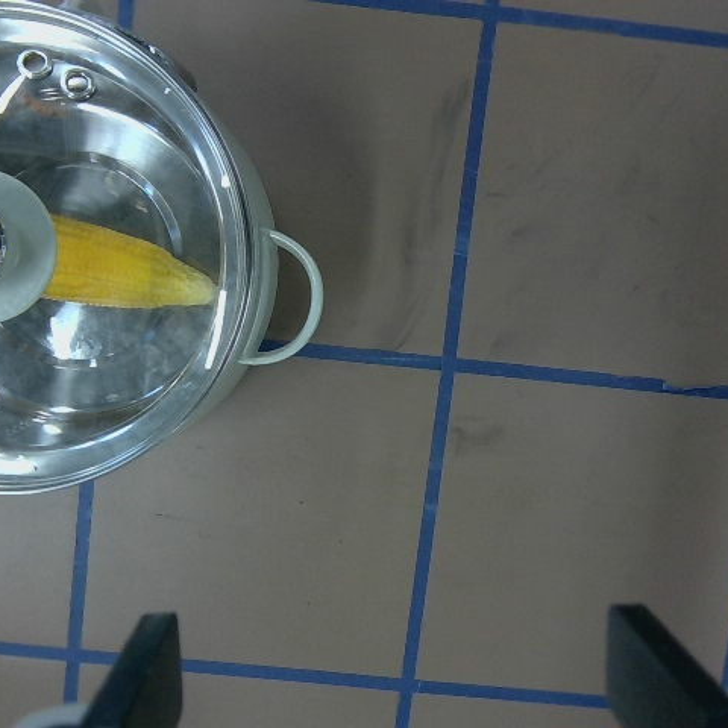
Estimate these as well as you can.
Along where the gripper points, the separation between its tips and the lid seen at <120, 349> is 11 inches.
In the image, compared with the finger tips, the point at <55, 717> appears lower.
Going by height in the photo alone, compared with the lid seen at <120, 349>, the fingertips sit lower.
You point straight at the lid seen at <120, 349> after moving 6 inches to the left and 2 inches up.
